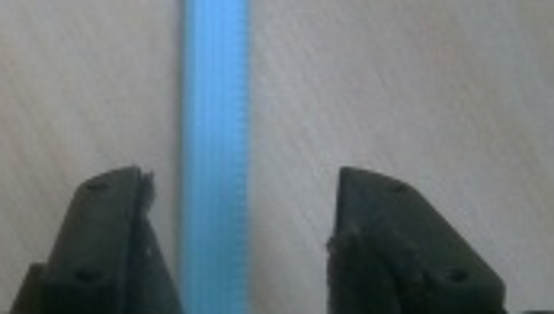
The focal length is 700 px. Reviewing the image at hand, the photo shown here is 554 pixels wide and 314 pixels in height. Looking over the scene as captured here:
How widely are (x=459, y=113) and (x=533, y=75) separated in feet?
0.060

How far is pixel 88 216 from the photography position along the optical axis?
85 millimetres

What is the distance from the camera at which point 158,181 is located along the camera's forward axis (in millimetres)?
138

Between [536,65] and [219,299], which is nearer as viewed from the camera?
[219,299]

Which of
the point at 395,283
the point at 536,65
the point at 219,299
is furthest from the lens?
the point at 536,65

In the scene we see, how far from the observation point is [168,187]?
0.452 feet

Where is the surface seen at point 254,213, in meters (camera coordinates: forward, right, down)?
(0.141, -0.005, 0.011)

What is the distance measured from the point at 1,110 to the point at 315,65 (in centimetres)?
6.4

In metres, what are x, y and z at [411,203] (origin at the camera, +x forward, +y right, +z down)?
(0.092, 0.017, 0.006)

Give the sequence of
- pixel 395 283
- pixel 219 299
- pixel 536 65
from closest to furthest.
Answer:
pixel 395 283, pixel 219 299, pixel 536 65

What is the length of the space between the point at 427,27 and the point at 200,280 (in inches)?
2.78

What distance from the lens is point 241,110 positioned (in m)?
0.138

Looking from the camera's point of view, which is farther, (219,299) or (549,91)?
(549,91)

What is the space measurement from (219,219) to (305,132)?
0.084 feet

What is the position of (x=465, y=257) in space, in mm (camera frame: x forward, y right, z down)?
(79, 20, 11)

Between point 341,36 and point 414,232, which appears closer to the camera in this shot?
point 414,232

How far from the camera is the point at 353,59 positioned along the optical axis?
0.148 meters

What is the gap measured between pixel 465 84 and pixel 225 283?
0.065 m

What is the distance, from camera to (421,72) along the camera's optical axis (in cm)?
15.1

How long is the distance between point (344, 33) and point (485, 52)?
3.0 centimetres

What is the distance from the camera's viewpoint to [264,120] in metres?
0.143

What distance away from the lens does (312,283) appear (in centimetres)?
14.3

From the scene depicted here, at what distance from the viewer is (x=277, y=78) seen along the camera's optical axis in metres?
0.144
